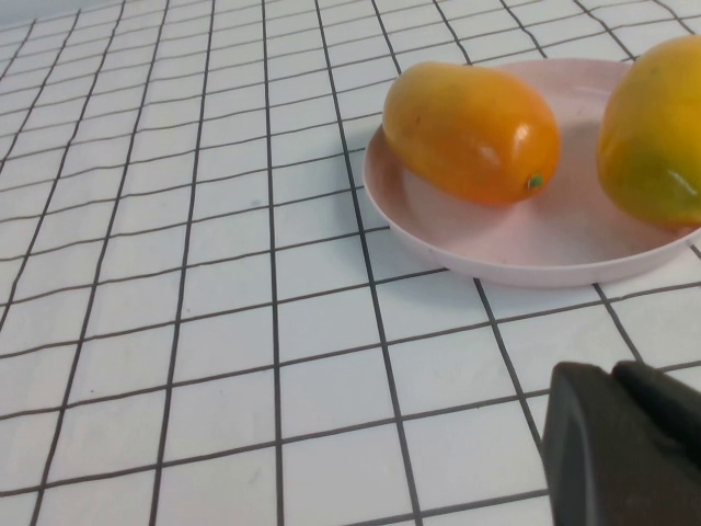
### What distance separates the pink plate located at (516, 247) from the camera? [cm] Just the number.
30.7

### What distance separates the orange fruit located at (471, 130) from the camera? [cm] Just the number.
29.7

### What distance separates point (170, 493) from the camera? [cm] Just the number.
24.8

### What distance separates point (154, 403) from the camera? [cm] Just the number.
28.1

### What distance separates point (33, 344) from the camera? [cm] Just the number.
32.2

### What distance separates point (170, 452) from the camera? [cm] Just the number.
26.2

